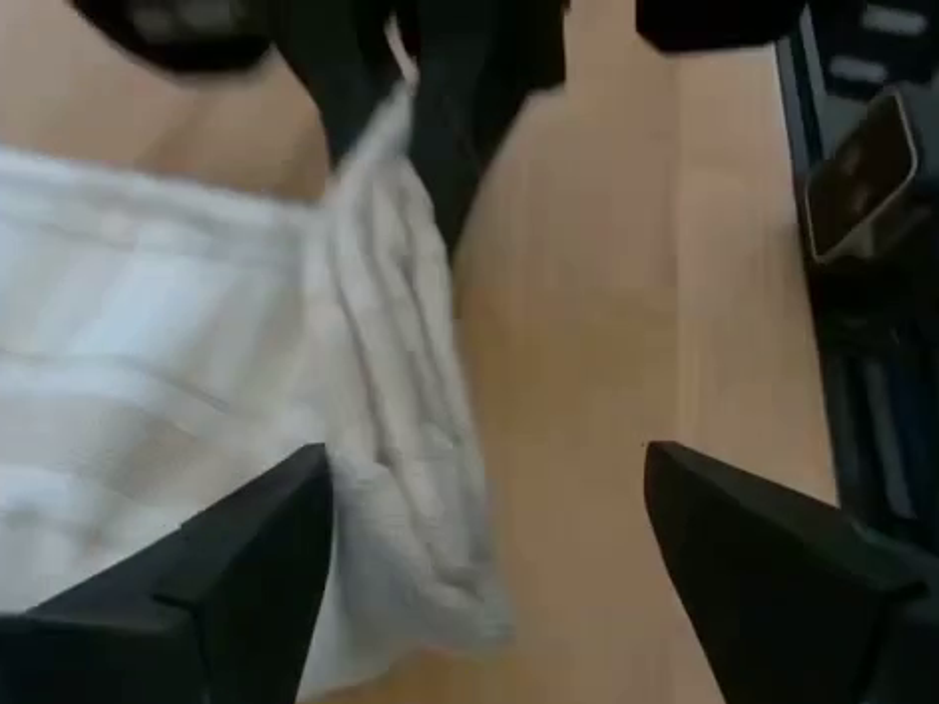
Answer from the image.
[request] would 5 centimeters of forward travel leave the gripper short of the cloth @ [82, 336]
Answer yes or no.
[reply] Yes.
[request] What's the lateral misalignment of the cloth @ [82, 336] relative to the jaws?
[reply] 10.2 centimeters to the left or so.
